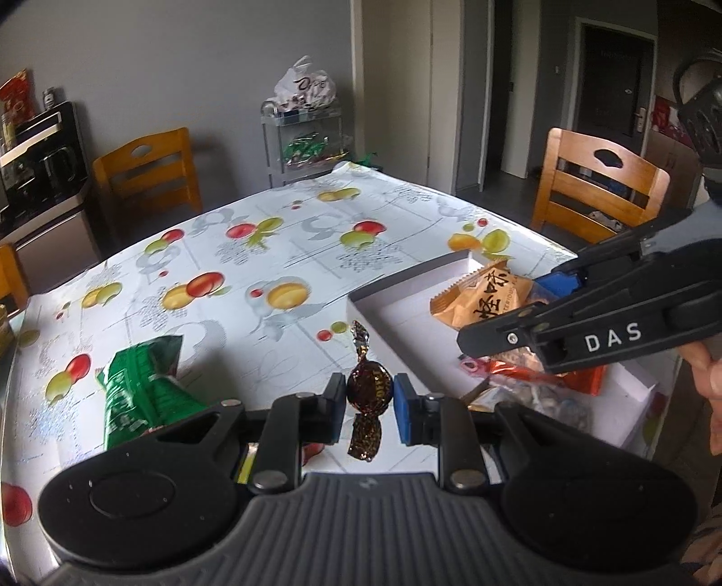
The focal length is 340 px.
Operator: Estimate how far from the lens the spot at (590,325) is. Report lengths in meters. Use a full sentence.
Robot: The distance between the lens and the spot at (590,325) is 0.091 meters.
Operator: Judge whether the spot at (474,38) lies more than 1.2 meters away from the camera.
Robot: Yes.
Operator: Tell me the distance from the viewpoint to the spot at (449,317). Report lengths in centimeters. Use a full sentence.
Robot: Along the camera's viewing axis, the spot at (449,317) is 18.2 centimeters out.
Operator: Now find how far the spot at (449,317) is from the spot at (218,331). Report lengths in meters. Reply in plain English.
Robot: Straight-line distance, the spot at (218,331) to the spot at (449,317): 0.299 meters.
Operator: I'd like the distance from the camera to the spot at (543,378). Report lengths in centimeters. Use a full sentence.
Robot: From the lens, the spot at (543,378) is about 26.4 centimeters away.
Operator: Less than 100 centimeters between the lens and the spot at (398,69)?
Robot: No.
